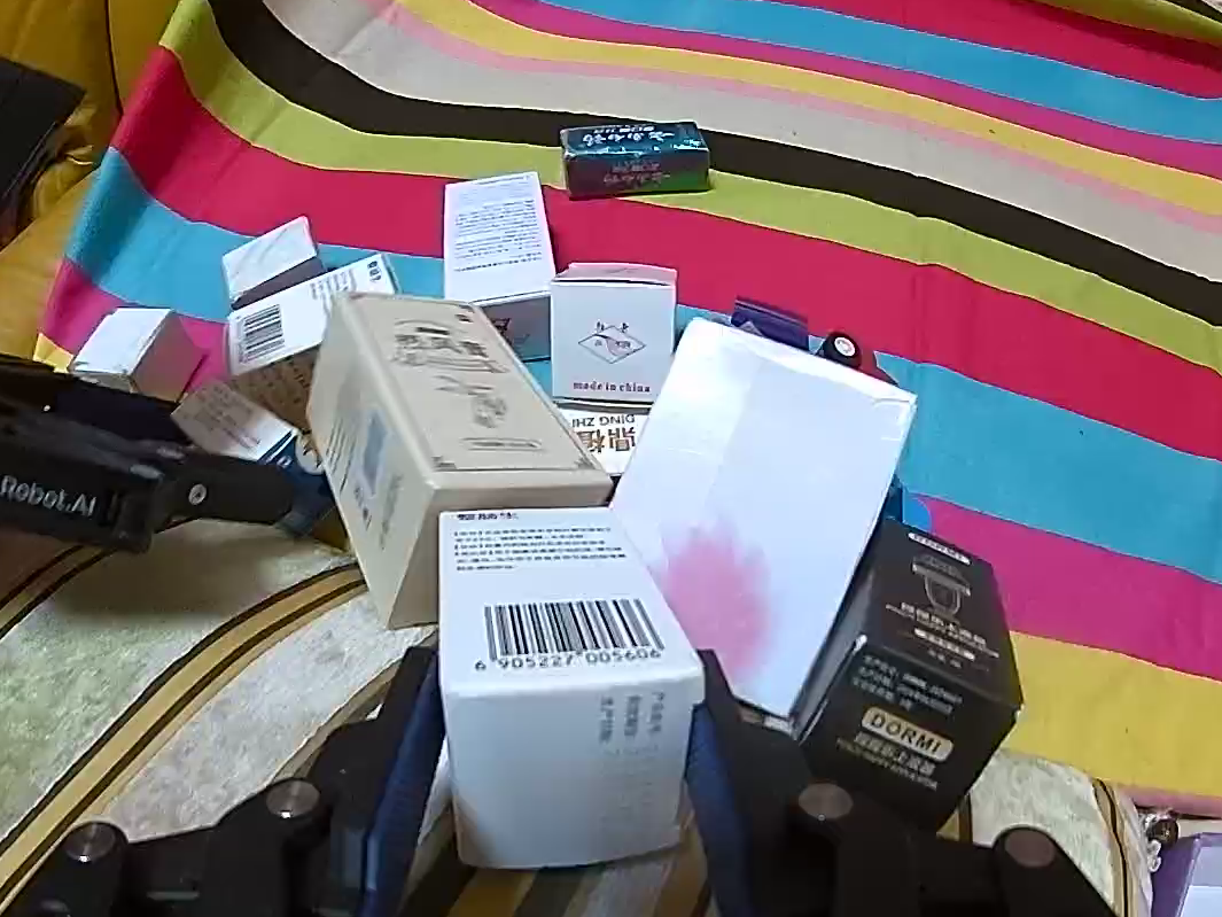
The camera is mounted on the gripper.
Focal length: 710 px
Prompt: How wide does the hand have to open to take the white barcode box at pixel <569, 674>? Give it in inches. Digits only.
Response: 1.5

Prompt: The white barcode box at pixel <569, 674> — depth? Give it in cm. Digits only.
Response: 9.7

